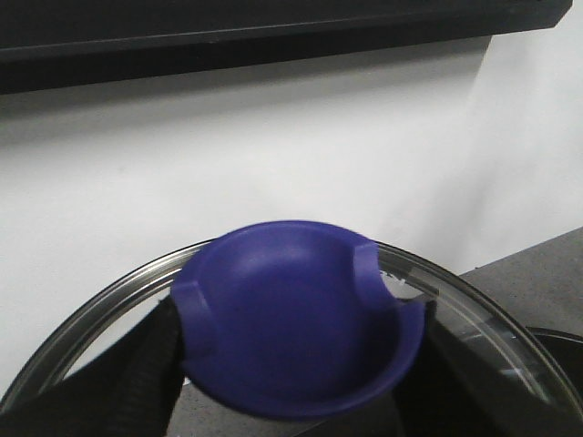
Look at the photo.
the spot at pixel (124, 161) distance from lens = 33 cm
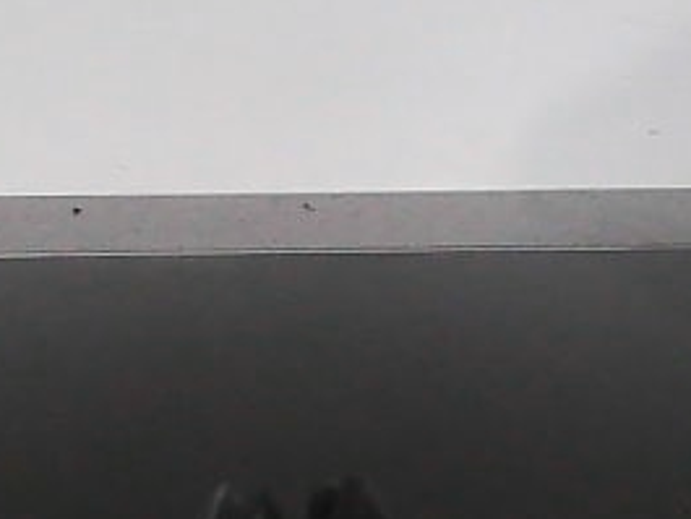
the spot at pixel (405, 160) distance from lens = 59 cm
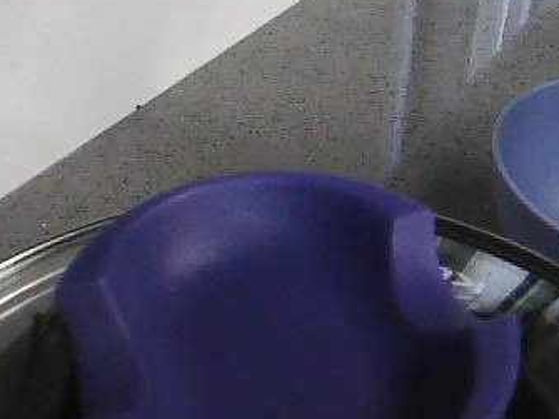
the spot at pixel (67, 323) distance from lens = 10 cm
